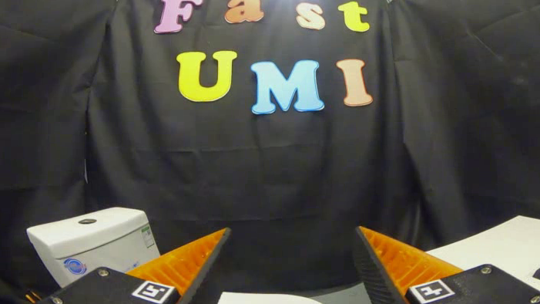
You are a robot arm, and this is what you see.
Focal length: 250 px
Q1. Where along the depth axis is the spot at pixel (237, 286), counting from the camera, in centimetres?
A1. roughly 107cm

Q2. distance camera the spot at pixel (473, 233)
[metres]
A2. roughly 0.69m

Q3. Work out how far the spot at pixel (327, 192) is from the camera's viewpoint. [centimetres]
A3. roughly 113cm

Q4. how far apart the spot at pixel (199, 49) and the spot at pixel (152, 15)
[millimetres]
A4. roughly 490mm

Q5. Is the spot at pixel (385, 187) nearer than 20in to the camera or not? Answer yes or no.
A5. no

